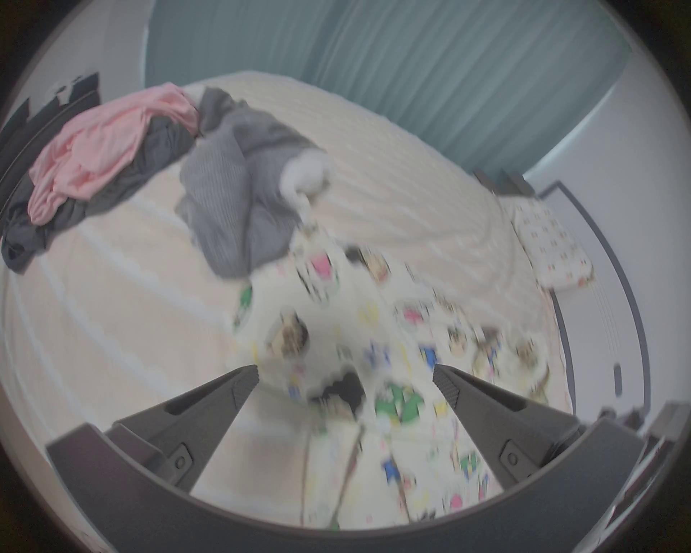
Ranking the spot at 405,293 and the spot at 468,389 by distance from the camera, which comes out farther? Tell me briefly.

The spot at 405,293, by depth.

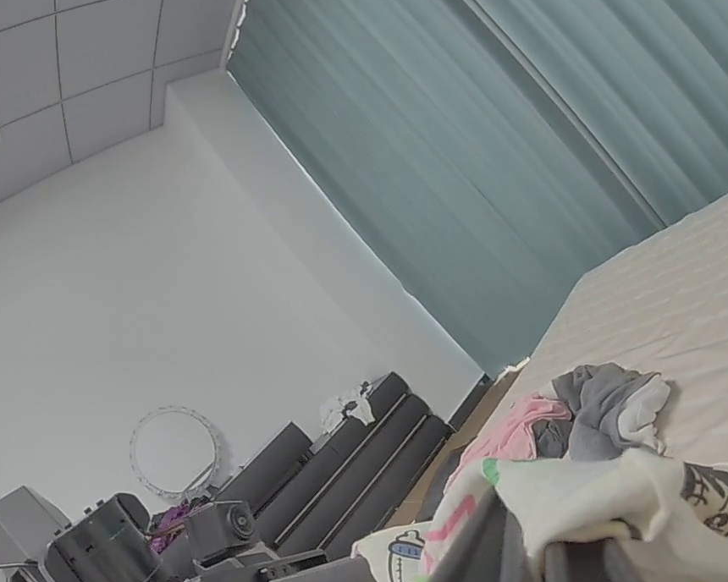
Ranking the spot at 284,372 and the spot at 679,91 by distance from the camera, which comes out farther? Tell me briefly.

The spot at 284,372, by depth.

